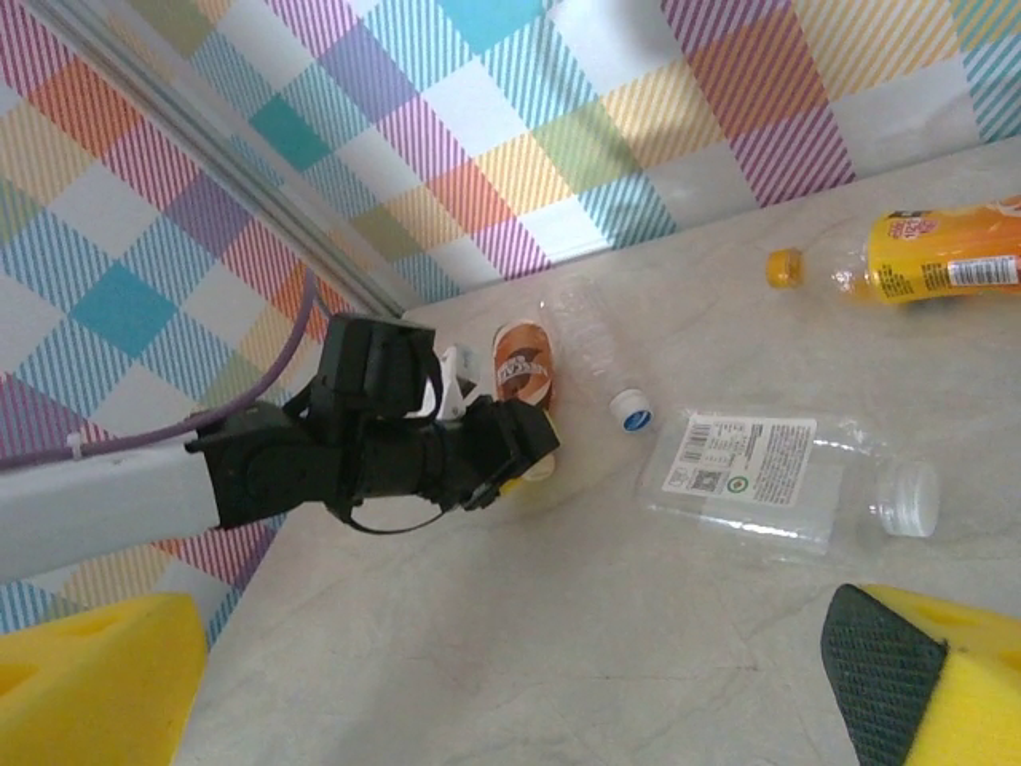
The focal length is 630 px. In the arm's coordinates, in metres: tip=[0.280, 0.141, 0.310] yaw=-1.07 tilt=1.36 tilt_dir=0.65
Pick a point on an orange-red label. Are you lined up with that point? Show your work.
Orange-red label: at (927, 254)
Going straight down, the gripper lands: below the image
Offset right in the image ≈ 0.154 m
Offset up in the image ≈ 0.300 m
Image right, in the arm's axes = (cos(yaw), sin(yaw)) = (cos(-1.07), sin(-1.07)) = (0.480, -0.877)
Image up, in the arm's axes = (-sin(yaw), cos(yaw)) = (0.877, 0.480)
Move = offset right × image right + offset up × image up = 0.154 × (0.480, -0.877) + 0.300 × (0.877, 0.480) = (0.337, 0.009) m
Goal = tip + move = (0.280, 0.141) + (0.337, 0.009) = (0.617, 0.150) m
Distance to move = √(0.337² + 0.009²) = 0.337 m
Lined up (within 0.02 m)? 0.337 ≥ 0.02, so no
